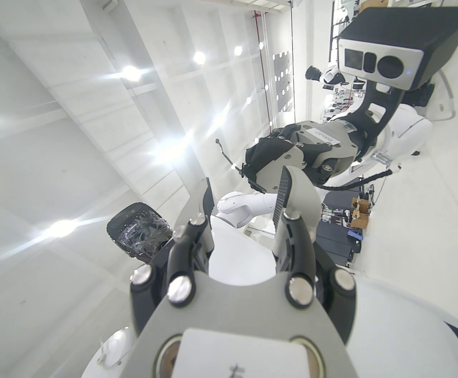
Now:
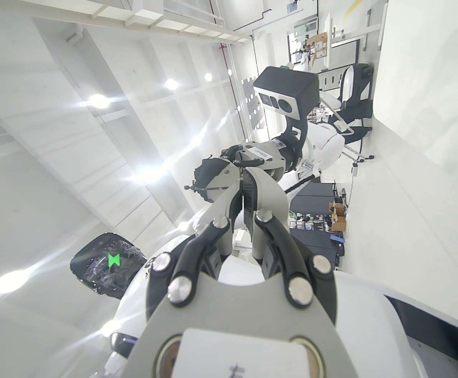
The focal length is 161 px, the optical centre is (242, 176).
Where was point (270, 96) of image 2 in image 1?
[367, 52]
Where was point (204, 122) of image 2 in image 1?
[228, 100]
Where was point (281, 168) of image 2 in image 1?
[350, 158]
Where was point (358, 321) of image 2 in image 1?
[402, 341]
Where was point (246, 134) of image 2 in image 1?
[271, 116]
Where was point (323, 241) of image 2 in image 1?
[339, 236]
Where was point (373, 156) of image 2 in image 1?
[419, 153]
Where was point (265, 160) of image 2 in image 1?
[333, 146]
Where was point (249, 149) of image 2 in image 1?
[308, 130]
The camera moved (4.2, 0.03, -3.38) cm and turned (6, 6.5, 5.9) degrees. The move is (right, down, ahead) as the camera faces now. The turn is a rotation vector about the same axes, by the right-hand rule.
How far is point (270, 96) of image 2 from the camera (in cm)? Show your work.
Same point in image 1: (367, 52)
Lens distortion: small
With the camera's turn undone = (367, 52) rotated by (-6, -6.5, -5.9) degrees = (322, 75)
Shift in x = 322 − 270 = 52 px
Pixels from centre = 322 − 242 = 80 px
Depth = (focal length × move right − pixels from centre × move ahead) ÷ shift = (161 × 4.2 − 80 × (-3.38)) ÷ 52 = (676.2 − (-270.4)) ÷ 52 = 946.6 ÷ 52 = 18.2 cm
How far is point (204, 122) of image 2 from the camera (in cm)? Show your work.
Same point in image 1: (228, 100)
Lens distortion: small
With the camera's turn undone = (228, 100) rotated by (-6, -6.5, -5.9) degrees = (204, 121)
Shift in y = 121 − 122 = -1 px, too small to triangulate
Estimated depth ≈ 594.8 cm
